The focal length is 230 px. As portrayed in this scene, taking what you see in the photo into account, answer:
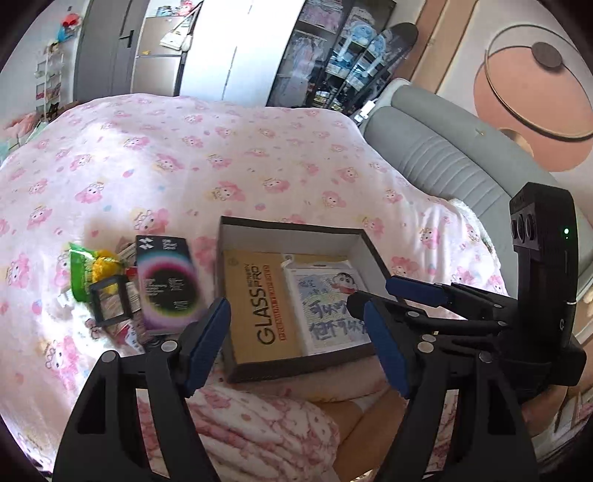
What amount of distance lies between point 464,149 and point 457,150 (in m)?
0.039

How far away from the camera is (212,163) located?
601mm

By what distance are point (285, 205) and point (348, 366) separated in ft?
1.318

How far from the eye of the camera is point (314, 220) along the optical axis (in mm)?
566

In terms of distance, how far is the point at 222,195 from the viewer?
0.519 m

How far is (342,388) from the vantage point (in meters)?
0.296

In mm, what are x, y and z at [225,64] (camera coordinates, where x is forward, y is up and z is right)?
(1337, 1412, -548)

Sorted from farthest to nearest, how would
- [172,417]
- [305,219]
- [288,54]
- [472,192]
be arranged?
[288,54], [472,192], [305,219], [172,417]

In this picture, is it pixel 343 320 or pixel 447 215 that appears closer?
pixel 343 320

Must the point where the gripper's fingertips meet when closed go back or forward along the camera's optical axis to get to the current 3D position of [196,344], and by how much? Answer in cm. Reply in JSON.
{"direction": "back", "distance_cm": 5.6}

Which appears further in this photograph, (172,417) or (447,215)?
(447,215)

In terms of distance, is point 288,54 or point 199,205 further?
point 288,54

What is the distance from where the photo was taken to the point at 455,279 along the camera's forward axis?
1.553 feet

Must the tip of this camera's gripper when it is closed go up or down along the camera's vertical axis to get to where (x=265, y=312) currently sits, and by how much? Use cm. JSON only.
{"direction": "down", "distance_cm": 7.3}

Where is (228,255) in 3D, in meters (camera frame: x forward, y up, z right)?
(0.392, -0.023, -0.118)

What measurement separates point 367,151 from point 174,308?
97.9 cm

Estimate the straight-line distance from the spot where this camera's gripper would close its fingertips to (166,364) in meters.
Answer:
0.083

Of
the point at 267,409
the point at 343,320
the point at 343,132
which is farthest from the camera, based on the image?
the point at 343,132

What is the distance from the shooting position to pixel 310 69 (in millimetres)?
1546

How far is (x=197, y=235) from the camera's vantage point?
41.4 centimetres

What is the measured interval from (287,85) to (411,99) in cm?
108.9

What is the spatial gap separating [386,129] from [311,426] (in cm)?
139.0

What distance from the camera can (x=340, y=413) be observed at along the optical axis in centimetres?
26.0

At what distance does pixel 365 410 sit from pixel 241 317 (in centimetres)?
24.9

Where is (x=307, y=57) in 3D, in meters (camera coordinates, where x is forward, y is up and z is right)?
(1.459, 1.562, 0.103)

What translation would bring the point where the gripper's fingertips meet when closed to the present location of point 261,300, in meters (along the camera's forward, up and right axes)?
(0.220, -0.057, -0.053)

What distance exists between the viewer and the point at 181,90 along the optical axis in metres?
1.399
